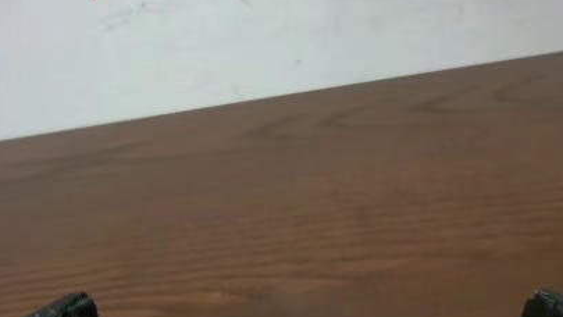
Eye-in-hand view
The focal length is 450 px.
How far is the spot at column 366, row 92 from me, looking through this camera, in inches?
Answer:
The depth is 23.2 inches.
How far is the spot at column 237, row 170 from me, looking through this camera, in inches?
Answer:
The depth is 18.7 inches.
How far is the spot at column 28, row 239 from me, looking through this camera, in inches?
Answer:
The depth is 16.9 inches.
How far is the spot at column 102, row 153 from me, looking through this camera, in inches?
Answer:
The depth is 22.0 inches.
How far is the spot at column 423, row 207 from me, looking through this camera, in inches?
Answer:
The depth is 14.8 inches.
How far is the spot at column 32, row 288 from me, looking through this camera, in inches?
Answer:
The depth is 14.7 inches.
